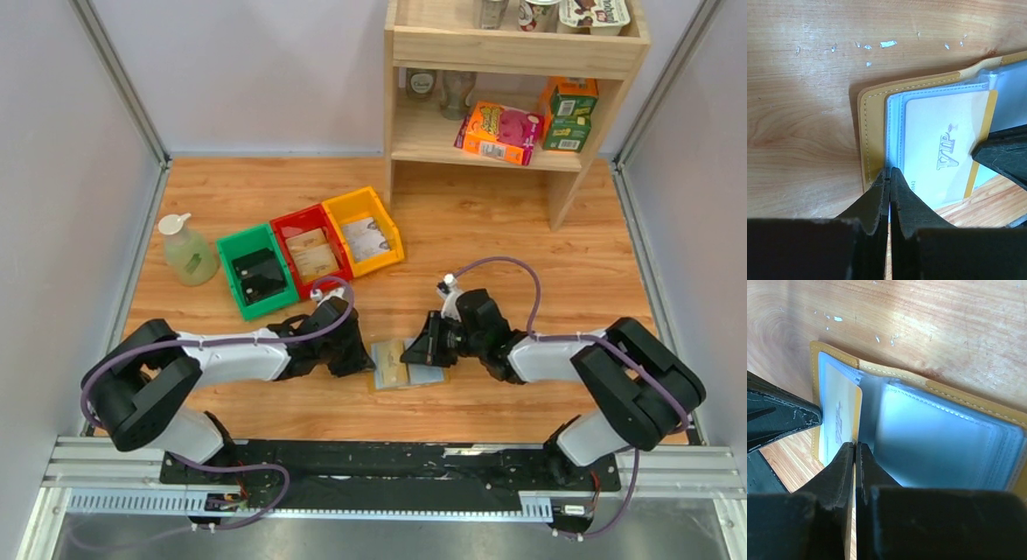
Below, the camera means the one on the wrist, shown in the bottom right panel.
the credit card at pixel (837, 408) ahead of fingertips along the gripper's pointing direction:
32 millimeters
